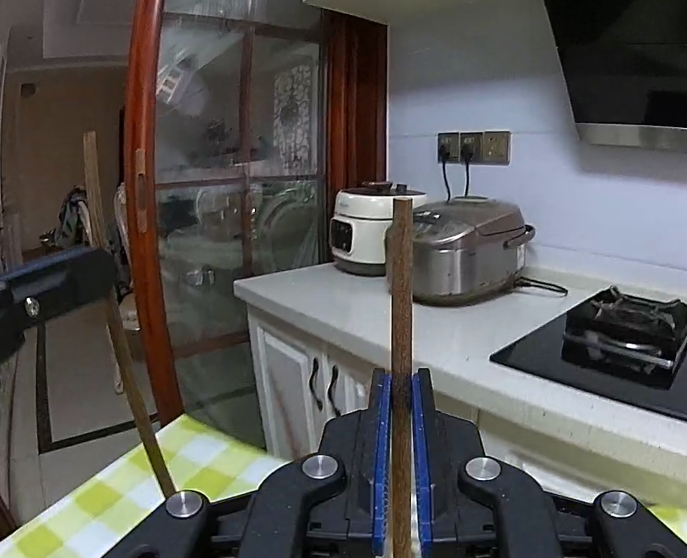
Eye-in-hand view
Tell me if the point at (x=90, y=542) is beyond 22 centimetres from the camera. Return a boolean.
True
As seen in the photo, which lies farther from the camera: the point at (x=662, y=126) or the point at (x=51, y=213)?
The point at (x=51, y=213).
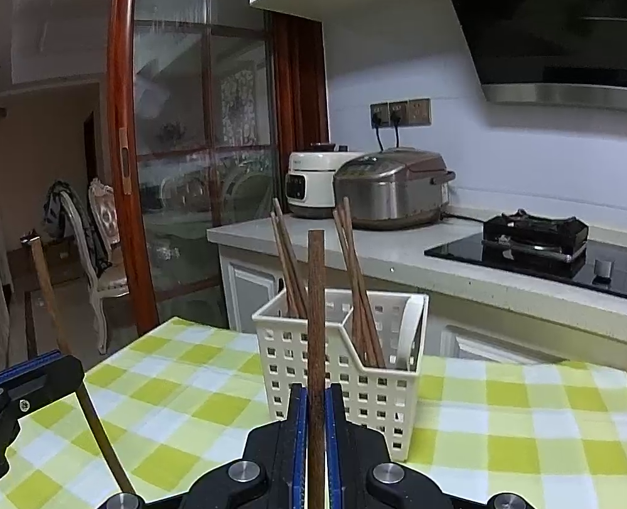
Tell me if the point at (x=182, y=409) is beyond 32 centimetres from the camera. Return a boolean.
True
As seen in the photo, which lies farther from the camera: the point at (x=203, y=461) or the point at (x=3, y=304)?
The point at (x=3, y=304).
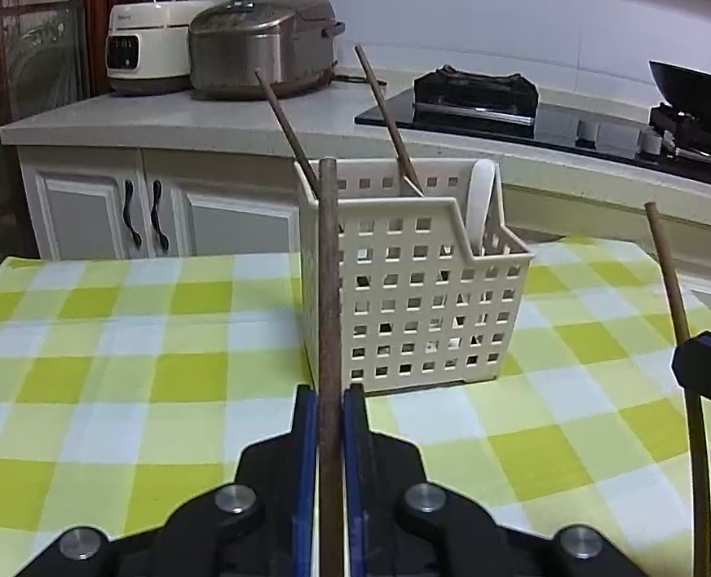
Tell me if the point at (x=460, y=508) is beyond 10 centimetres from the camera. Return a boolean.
False
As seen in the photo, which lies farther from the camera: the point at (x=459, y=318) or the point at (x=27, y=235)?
The point at (x=27, y=235).
